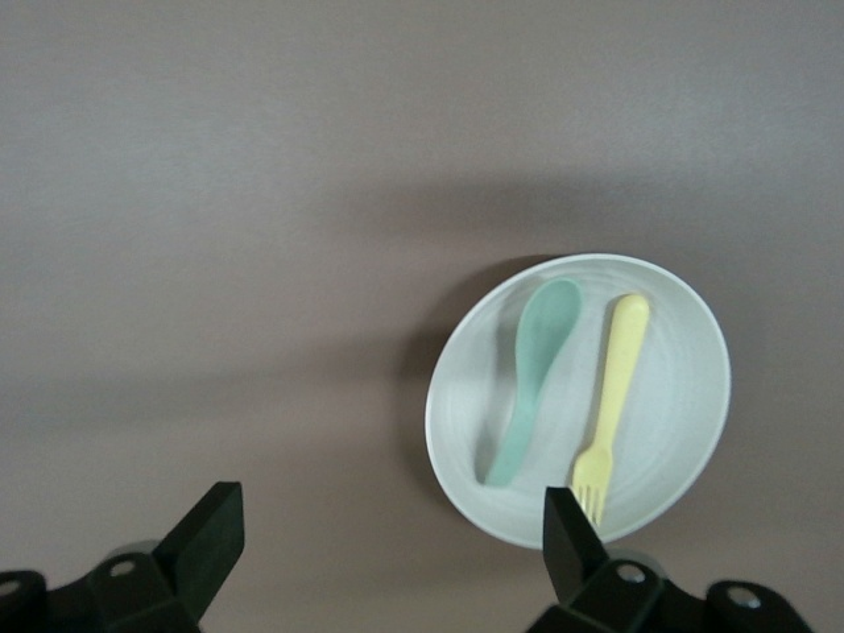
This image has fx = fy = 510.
Q1. For a person standing where the camera is and facing the same way, which hand, left or right, is nearer to the round pale plate at (x=678, y=401)?
A1. Right

Q2. If I push the round pale plate at (x=678, y=401) from its left side, will it move away from the centre or toward the centre of the photo?
A2. Away from the centre

